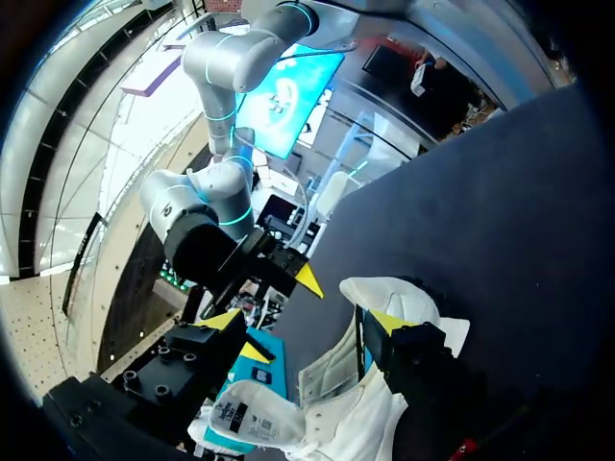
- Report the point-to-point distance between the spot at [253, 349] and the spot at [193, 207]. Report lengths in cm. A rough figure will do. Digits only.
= 20
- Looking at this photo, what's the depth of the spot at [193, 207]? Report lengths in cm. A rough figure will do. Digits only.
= 25
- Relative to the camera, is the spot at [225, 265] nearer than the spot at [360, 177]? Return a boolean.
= True
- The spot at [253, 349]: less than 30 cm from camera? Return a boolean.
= True
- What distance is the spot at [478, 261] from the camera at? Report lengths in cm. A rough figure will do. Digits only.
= 15
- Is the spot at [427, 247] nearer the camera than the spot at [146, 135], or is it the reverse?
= spot at [427, 247]
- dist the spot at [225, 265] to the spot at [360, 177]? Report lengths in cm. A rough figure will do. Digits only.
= 169
